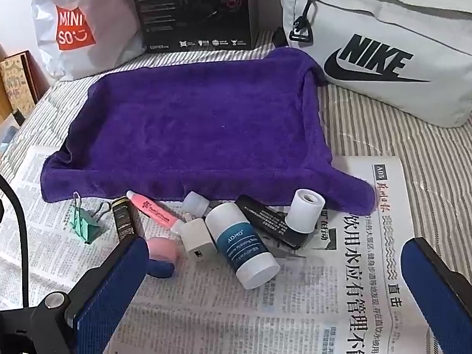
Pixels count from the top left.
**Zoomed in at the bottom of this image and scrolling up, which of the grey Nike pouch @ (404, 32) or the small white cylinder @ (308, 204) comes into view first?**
the small white cylinder

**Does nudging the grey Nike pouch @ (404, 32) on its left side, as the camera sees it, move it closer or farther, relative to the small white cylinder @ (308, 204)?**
farther

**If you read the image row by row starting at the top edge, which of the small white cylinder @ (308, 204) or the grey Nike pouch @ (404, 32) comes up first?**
the grey Nike pouch

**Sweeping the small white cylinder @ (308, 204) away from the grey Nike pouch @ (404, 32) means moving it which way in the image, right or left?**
left

